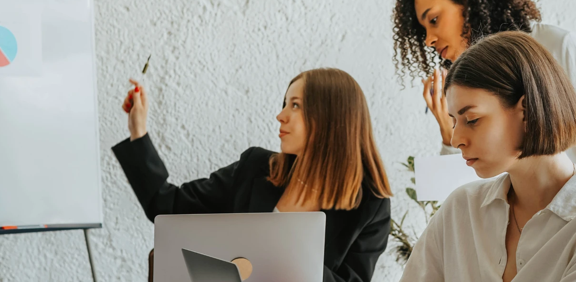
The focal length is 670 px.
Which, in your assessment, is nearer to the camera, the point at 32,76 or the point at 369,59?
the point at 32,76

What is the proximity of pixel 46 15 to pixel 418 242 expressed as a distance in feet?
4.82

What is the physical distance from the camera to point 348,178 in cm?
198

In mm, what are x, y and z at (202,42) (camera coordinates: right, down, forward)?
(-311, -359, 2469)

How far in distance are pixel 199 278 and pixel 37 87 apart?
1.40 m

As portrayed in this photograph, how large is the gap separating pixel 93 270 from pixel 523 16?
1.56m

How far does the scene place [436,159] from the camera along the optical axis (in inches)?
78.8

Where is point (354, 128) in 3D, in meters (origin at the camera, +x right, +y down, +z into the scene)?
(0.21, -0.04, 2.05)

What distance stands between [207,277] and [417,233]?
1.74 m

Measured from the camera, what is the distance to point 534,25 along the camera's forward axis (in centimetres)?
175

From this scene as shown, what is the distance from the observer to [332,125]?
2030 mm

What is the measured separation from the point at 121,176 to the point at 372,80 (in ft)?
3.27

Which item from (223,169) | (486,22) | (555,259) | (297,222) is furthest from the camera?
(223,169)

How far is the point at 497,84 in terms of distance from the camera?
1022 millimetres

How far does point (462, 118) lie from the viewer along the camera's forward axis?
3.50 ft

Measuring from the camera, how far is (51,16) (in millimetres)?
2158

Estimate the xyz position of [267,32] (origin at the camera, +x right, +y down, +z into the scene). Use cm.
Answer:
(-7, -40, 249)

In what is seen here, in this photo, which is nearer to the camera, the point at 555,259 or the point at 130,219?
the point at 555,259

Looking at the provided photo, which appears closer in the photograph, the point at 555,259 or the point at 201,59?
the point at 555,259

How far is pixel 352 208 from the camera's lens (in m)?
1.97

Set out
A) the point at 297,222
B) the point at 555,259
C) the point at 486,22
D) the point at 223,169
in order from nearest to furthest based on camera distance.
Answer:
the point at 555,259 < the point at 297,222 < the point at 486,22 < the point at 223,169

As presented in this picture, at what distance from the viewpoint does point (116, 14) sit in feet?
7.99

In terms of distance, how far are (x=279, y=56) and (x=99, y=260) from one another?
988 millimetres
